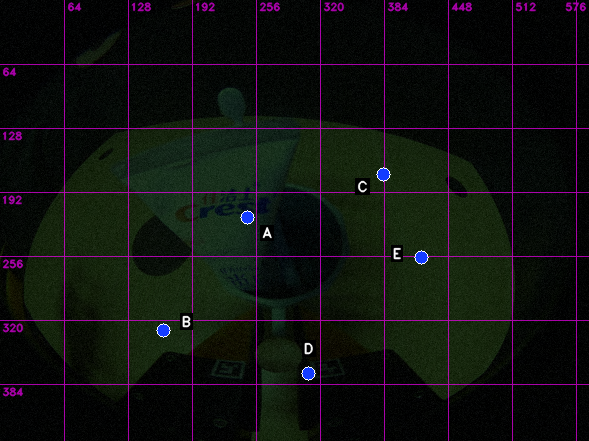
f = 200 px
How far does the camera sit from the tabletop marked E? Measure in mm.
About 209 millimeters.

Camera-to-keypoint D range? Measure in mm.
About 60 millimeters.

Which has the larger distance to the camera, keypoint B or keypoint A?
Keypoint B.

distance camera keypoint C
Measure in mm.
About 290 millimeters.

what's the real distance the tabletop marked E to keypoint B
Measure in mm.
About 318 millimeters.

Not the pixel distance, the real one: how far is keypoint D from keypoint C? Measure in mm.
About 311 millimeters.

